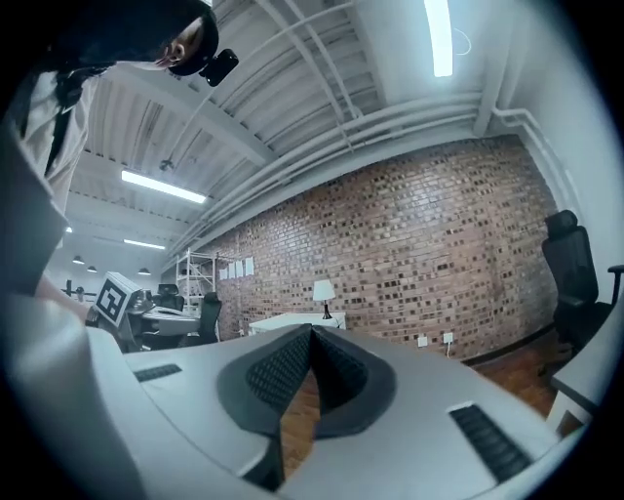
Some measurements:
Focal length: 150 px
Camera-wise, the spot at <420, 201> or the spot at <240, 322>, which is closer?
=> the spot at <420, 201>
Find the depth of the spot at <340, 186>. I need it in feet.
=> 5 ft
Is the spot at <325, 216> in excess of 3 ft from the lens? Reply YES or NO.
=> YES
